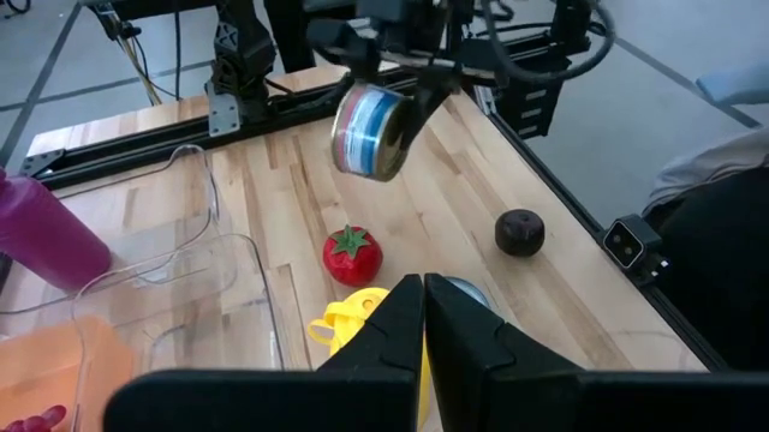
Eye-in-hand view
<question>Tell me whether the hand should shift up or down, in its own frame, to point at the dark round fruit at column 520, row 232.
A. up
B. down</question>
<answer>B. down</answer>
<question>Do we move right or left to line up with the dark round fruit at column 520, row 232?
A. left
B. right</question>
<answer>B. right</answer>
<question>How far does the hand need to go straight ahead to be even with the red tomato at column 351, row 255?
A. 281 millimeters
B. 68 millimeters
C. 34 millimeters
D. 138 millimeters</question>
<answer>A. 281 millimeters</answer>
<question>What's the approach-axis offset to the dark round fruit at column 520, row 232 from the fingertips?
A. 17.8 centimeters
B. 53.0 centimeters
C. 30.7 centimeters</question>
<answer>C. 30.7 centimeters</answer>
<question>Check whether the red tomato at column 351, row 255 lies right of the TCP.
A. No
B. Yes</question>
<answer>A. No</answer>
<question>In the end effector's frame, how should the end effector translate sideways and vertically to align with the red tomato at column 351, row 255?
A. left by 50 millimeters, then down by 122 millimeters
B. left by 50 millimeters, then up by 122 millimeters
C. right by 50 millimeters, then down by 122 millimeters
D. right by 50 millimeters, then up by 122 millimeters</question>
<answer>A. left by 50 millimeters, then down by 122 millimeters</answer>
